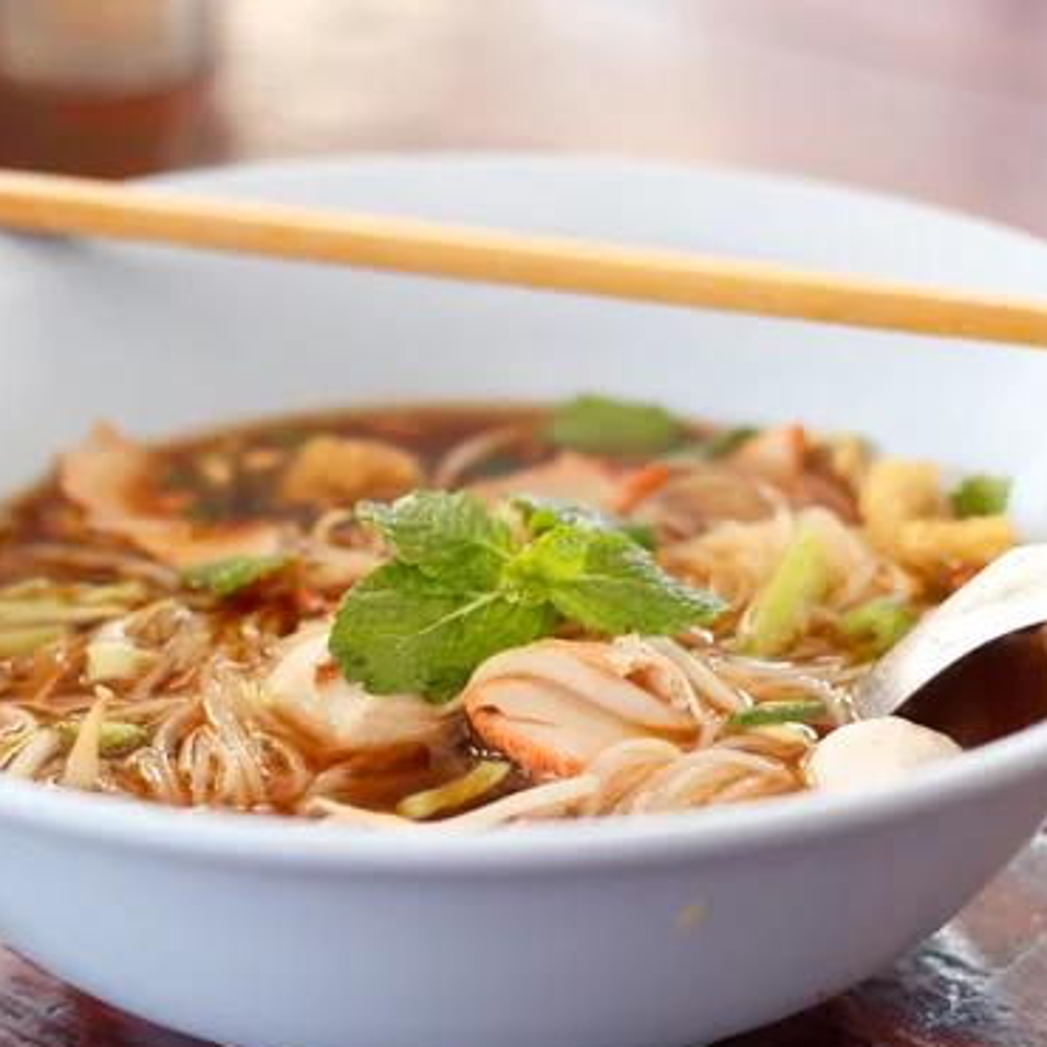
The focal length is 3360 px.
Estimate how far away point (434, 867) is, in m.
0.297
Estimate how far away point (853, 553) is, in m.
0.418
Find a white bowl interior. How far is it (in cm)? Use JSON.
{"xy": [281, 332], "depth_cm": 47.2}
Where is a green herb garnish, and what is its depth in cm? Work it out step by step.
Position in the image: (490, 595)
Opposite edges: (335, 615), (717, 598)
Size in the image = sqrt((717 - 335)^2 + (615 - 598)^2) = 382 px
Actual size: about 4.2 cm
Depth = focal length * actual size / size in the image = 3360 * 4.2 / 382 = 36.9 cm
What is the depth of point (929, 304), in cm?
40.3
